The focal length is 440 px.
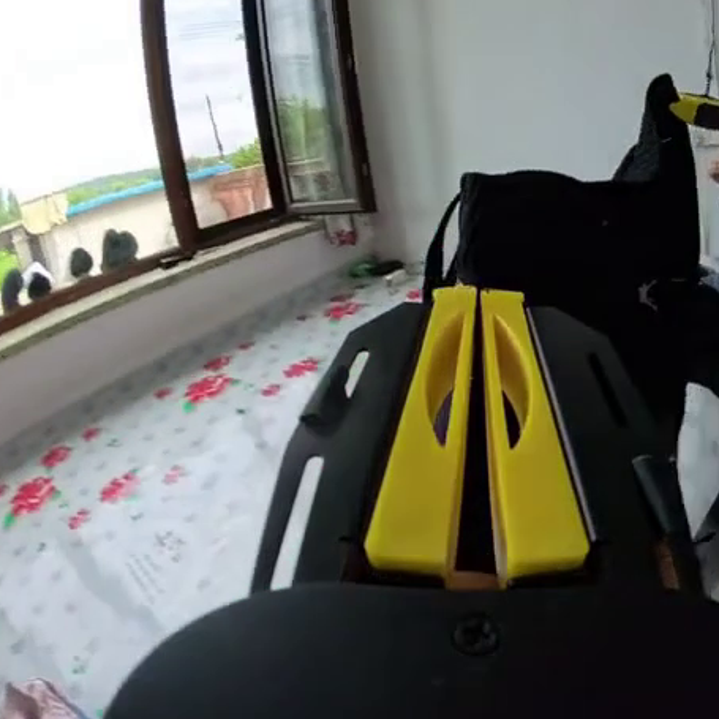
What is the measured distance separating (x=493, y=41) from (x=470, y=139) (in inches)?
17.85

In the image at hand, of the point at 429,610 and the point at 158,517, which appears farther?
the point at 158,517

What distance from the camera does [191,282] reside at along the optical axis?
6.071 ft

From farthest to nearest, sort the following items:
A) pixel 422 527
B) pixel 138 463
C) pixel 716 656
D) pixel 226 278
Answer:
pixel 226 278 > pixel 138 463 > pixel 422 527 > pixel 716 656

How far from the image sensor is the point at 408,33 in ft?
5.595

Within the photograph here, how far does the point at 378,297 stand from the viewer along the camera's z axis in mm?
2056

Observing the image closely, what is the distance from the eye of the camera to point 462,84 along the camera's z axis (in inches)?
65.78

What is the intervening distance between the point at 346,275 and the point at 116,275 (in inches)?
46.62

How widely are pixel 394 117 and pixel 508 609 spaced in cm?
229.4

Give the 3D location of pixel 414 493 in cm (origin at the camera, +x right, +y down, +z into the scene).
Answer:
(0.8, 2.3, 7.4)

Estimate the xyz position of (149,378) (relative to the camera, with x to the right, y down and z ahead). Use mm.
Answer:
(-873, 97, 1795)

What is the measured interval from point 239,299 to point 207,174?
24.86 inches

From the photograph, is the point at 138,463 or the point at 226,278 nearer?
the point at 138,463

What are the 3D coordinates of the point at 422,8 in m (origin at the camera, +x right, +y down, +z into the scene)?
(0.191, -1.556, 1.593)

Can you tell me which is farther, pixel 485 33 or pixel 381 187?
pixel 381 187

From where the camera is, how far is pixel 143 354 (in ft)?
5.892

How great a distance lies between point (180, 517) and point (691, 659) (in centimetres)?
119.7

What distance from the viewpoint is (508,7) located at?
4.444 ft

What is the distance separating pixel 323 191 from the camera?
212.0cm

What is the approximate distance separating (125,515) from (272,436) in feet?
1.542

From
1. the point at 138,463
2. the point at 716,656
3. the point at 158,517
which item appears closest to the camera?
the point at 716,656

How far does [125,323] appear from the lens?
1.696 m

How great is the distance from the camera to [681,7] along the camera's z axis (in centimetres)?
92.6
